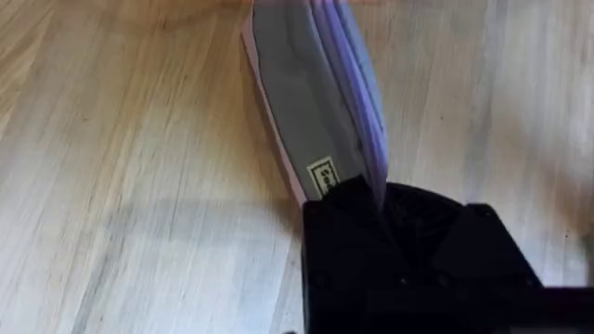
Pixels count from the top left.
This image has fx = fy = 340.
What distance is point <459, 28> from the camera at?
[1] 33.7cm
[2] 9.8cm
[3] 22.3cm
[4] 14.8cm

1

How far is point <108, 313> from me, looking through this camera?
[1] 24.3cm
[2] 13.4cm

1

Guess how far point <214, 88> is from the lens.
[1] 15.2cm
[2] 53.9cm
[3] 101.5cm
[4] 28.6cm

4

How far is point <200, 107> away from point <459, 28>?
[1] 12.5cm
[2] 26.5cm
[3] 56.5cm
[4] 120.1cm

2

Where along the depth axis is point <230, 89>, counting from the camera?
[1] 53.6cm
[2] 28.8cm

2

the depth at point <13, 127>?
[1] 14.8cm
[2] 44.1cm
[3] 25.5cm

3

